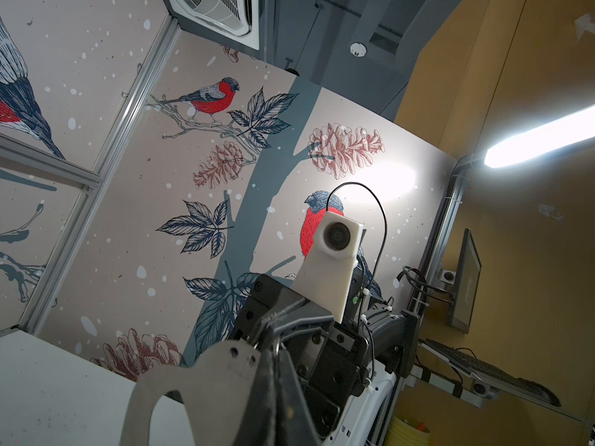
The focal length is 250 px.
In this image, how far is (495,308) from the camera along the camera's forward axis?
93.0 cm

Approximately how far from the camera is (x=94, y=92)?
58.9 cm

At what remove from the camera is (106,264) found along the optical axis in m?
0.686

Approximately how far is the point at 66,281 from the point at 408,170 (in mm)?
1085

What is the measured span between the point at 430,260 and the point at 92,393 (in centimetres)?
94.5

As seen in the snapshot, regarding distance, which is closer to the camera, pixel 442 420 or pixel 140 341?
pixel 140 341

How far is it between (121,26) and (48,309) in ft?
2.483

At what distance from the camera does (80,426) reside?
1.483 feet

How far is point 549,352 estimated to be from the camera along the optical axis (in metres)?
0.940

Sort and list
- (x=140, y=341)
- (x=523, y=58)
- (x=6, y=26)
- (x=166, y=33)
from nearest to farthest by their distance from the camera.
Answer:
1. (x=6, y=26)
2. (x=140, y=341)
3. (x=166, y=33)
4. (x=523, y=58)

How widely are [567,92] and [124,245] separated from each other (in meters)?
1.640

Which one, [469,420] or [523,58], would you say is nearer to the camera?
[469,420]

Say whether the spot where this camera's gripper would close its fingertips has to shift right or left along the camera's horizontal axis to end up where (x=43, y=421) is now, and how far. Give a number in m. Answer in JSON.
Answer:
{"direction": "left", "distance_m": 0.461}

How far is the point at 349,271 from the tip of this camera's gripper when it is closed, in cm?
12.8

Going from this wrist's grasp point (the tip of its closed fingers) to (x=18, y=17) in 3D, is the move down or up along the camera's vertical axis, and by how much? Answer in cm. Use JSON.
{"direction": "up", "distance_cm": 39.0}

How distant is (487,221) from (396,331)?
2.310 ft

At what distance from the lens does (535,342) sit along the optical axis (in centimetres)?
93.7

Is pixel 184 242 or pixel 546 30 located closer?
pixel 184 242

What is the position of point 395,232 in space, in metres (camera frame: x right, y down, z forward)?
(0.299, 0.027, 0.820)

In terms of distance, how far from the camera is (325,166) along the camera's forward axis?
2.558ft

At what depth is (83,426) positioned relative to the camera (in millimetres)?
456

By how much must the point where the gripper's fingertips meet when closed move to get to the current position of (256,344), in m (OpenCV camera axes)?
(-0.011, 0.008, 0.032)

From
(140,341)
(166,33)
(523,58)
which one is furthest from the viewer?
(523,58)

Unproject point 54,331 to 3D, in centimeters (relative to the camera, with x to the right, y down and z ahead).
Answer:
(-70.0, 29.3, 66.0)

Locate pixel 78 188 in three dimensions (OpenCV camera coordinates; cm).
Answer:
(-61.9, -9.0, 64.6)

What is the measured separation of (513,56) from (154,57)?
51.49 inches

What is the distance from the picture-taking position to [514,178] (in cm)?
97.5
